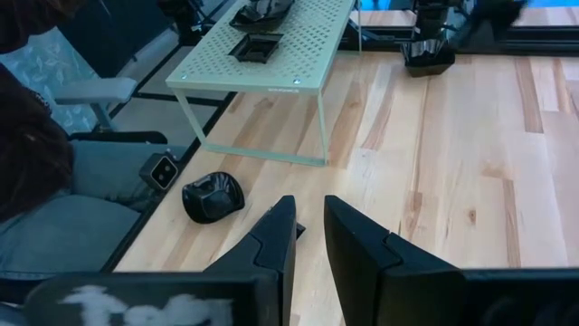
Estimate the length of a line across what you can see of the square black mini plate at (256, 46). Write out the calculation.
Physical span: about 6.3 cm
Opposite edges: (233, 48), (276, 48)
Span in the image = 276 - 233 = 43 px
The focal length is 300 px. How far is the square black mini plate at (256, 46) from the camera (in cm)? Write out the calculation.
Distance from the camera = focal length * physical span / span in the image = 300 * 6.3 / 43 = 44.0 cm
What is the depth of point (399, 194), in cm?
40.9
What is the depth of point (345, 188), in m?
0.43
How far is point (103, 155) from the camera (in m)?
0.55
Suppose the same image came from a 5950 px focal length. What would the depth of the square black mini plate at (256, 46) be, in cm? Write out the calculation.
Distance from the camera = focal length * physical span / span in the image = 5950 * 6.3 / 43 = 871.7 cm
